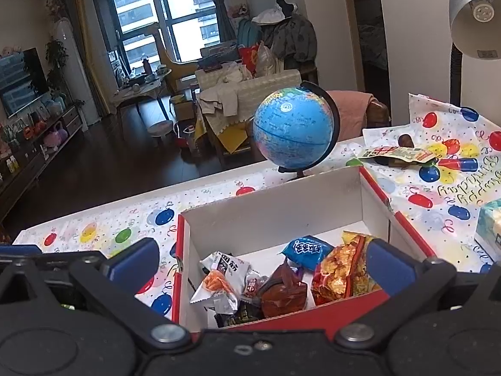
Would taping a card over the right half of the image leave the lamp mostly uncovered?
A. yes
B. no
Answer: B
If image x increased to the left instead, would the x of the lamp minus the x of the blue packet seen at column 308, row 250 be positive or negative?
A. positive
B. negative
Answer: B
If you read the image row by row starting at the bottom edge, which of the lamp or the blue packet seen at column 308, row 250 comes up first?
A. the lamp
B. the blue packet
Answer: B
